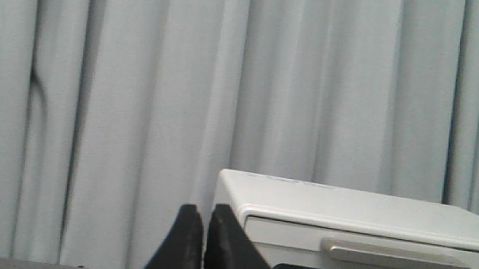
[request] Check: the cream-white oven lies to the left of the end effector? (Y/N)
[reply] N
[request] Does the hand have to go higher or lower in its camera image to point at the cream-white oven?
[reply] down
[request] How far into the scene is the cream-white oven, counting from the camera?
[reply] 40.0 centimeters
